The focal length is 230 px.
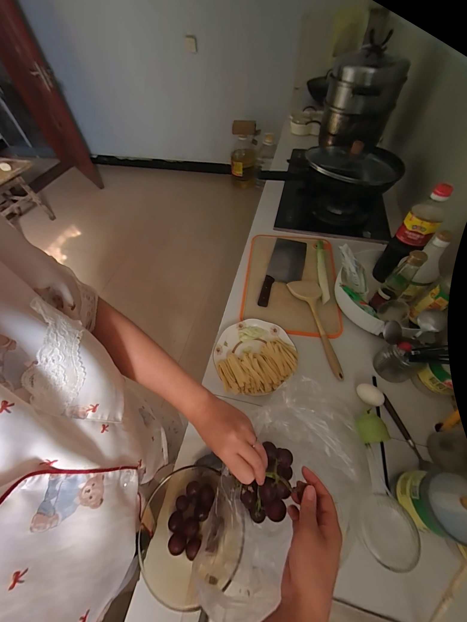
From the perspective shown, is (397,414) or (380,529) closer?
(380,529)

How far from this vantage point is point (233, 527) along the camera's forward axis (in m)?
0.351

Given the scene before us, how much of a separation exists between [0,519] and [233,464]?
0.735ft

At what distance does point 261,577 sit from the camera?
0.329 meters

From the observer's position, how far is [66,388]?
20.3cm

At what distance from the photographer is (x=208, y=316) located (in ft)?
8.445

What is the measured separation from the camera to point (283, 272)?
0.770 metres

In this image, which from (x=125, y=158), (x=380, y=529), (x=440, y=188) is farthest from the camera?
(x=125, y=158)

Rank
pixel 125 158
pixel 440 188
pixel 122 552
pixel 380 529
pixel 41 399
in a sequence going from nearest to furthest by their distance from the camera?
pixel 41 399, pixel 122 552, pixel 380 529, pixel 440 188, pixel 125 158

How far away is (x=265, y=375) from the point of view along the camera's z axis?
545 millimetres

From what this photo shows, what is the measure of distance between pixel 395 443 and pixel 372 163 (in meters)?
0.991

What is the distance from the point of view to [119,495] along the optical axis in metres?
0.217

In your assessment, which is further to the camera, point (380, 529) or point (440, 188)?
point (440, 188)

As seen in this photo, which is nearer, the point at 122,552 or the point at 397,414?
the point at 122,552

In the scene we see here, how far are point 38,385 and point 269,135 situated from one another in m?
2.643

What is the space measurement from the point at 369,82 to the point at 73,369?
4.544 ft

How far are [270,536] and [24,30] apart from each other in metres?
2.498

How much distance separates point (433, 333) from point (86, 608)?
2.147ft

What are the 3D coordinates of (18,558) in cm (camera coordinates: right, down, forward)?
(-13.9, 16.0, 14.9)

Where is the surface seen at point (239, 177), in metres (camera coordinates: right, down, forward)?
(0.053, -1.292, 2.229)

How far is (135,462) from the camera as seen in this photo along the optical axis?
251 mm

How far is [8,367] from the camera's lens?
0.170 m

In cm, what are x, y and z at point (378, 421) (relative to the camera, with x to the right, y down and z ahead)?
(29.2, 22.3, 46.7)
